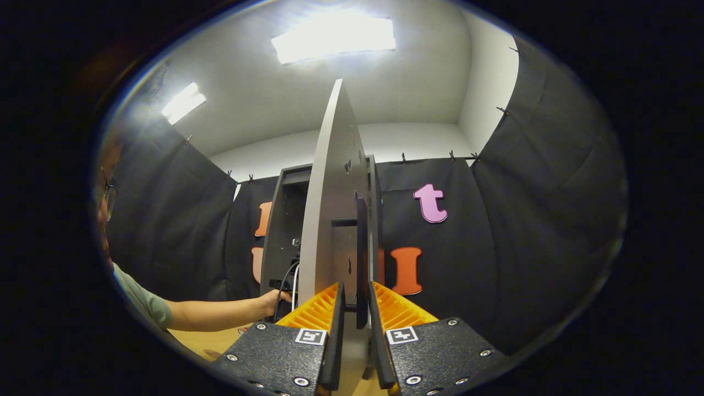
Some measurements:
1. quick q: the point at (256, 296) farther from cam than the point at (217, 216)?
no
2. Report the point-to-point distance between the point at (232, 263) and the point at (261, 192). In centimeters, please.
50.9
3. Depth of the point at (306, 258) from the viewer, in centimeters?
12.9
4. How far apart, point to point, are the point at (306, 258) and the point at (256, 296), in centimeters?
84.9
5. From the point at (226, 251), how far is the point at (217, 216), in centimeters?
26.6
